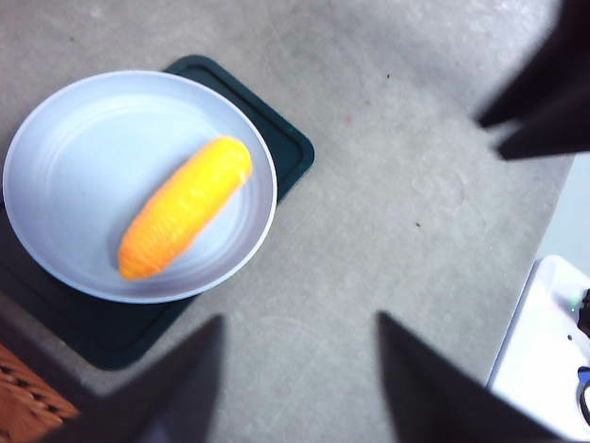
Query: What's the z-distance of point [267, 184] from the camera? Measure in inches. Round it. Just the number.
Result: 14
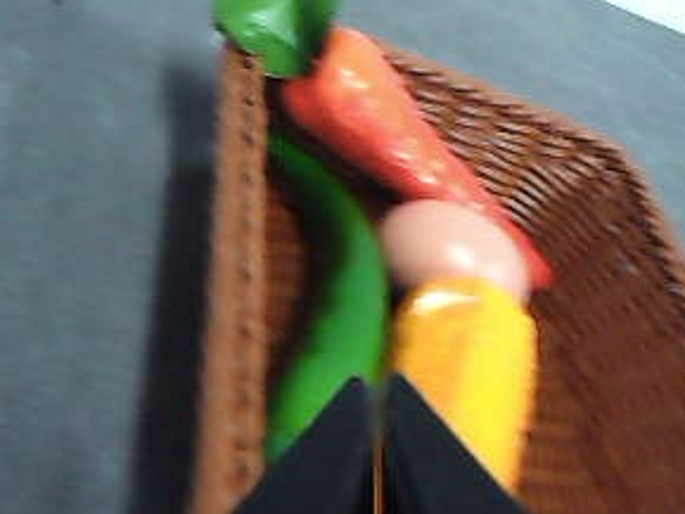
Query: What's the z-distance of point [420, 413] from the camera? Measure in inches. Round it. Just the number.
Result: 4
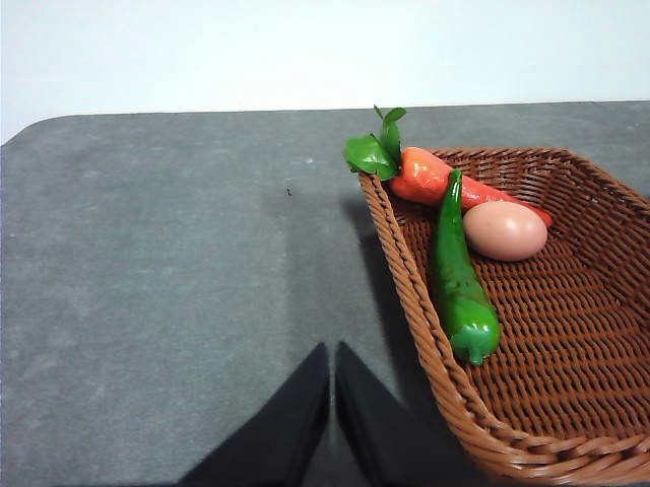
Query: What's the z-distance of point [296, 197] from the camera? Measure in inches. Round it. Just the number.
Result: 18
